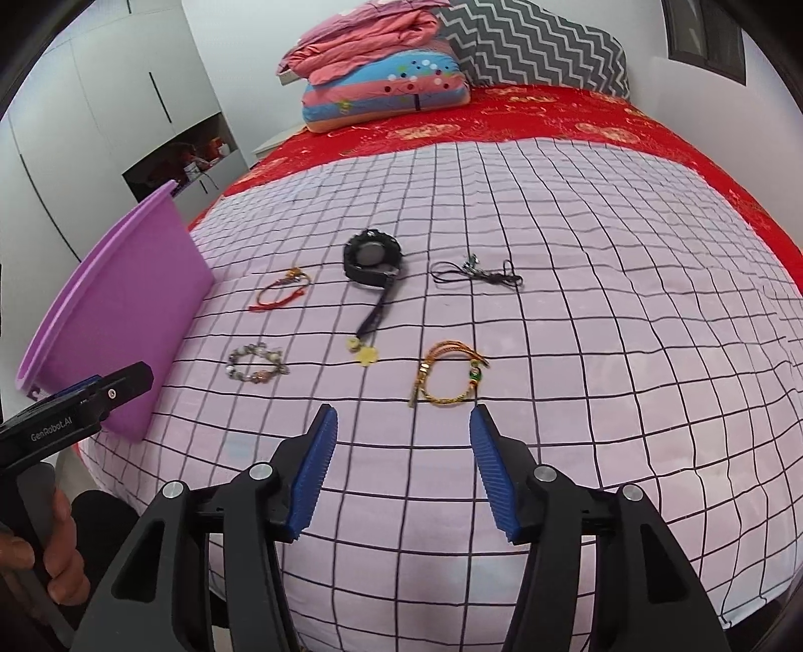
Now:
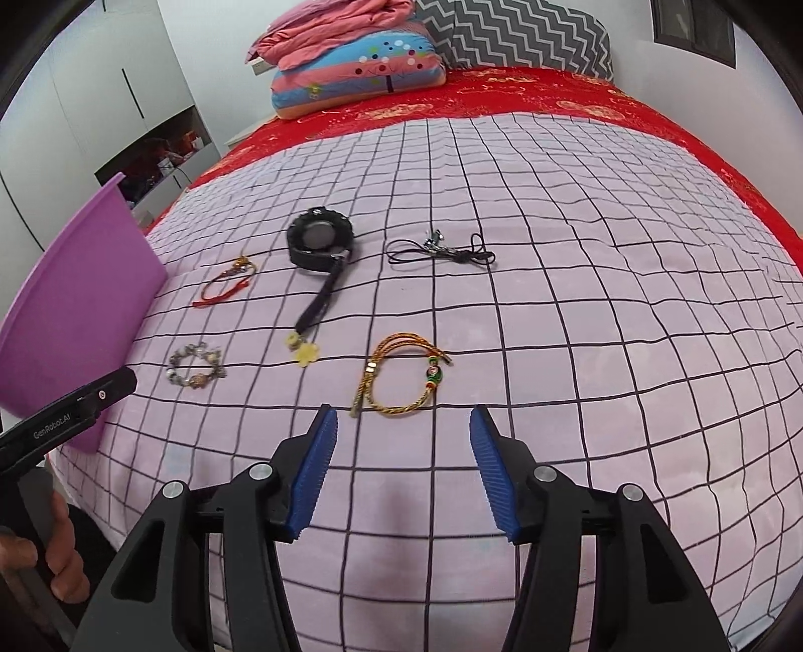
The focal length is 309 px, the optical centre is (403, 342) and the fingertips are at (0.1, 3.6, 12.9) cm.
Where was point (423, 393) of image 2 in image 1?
[467, 388]
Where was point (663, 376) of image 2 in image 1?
[657, 380]
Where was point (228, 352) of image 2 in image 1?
[289, 353]
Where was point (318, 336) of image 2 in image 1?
[376, 341]
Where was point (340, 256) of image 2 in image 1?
[391, 273]
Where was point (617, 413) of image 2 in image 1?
[618, 408]
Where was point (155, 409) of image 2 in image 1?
[214, 401]
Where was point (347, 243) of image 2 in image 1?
[396, 263]
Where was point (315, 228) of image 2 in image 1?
[368, 248]
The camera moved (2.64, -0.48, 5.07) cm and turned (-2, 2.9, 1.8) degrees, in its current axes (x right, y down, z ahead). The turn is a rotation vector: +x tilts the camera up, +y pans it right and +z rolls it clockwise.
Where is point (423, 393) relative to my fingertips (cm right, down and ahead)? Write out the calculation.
In image 1: (467, 388)
Lens distortion: small
Corrected for the turn = (467, 388) rotated by (2, -2.9, -1.8) degrees = (452, 375)
Parallax in x = 452 - 423 = 29 px
Pixels from centre = 452 - 403 = 49 px
Depth = (focal length * move right - pixels from centre * move ahead) / parallax = (309 * 2.64 - 49 * 5.07) / 29 = (815.76 - 248.43) / 29 = 567.33 / 29 = 19.6 cm
Right of the camera = (x - centre x) * depth / focal length = (423 - 403) * 19.6 / 309 = 1.3 cm
Down from the camera = (y - centre y) * depth / focal length = (393 - 342) * 19.6 / 309 = 3.2 cm
Offset = (right, down, depth) - fingertips = (1.3, 3.2, 19.6) - (0.1, 3.6, 12.9) = (1.2, -0.4, 6.7) cm
If I closed now, would that point be between the fingertips? no
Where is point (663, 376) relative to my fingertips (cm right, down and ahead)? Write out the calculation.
In image 1: (657, 380)
Lens distortion: too large to triangulate
Depth ≈ 15.9 cm
Right of the camera ≈ 18.3 cm
Down from the camera ≈ 2.4 cm
Offset = (right, down, depth) - fingertips = (18.3, 2.4, 15.9) - (0.1, 3.6, 12.9) = (18.2, -1.2, 3.0) cm
If I closed now, would that point be between the fingertips? no
